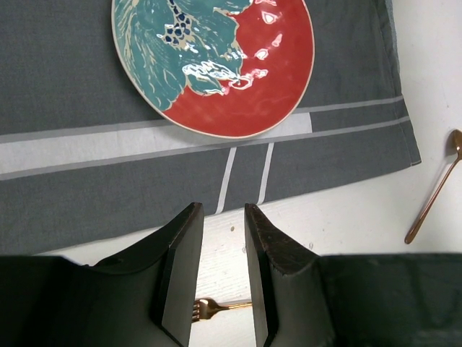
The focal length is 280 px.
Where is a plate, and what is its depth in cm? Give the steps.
Location: (224, 66)
Edge pixels: (124, 69), (312, 69)
Apparent span = 312 − 124 = 188 px
Real span ≈ 20.1 cm
Distance from the camera = focal length × real span ÷ apparent span = 280 × 20.1 ÷ 188 = 29.9 cm
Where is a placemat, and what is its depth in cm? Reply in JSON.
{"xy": [95, 168], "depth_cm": 26.4}
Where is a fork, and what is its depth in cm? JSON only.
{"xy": [206, 307], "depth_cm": 30.6}
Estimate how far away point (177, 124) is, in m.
0.269
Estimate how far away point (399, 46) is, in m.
0.406
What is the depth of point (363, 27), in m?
0.371
